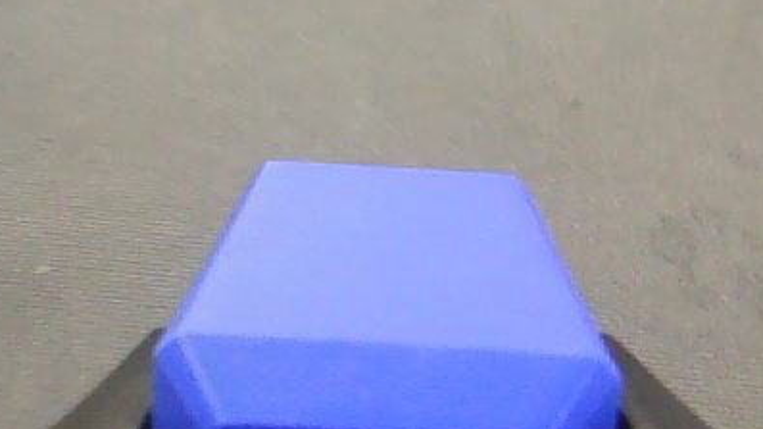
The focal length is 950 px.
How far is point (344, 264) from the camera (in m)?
0.111
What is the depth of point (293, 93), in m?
0.465
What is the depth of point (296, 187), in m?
0.143
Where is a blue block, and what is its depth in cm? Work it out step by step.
Location: (383, 414)
Edges: (154, 408), (617, 408)
Apparent size = 617 − 154 = 463 px
True size ≈ 4.5 cm
Depth = focal length × true size ÷ apparent size = 950 × 4.5 ÷ 463 = 9.2 cm
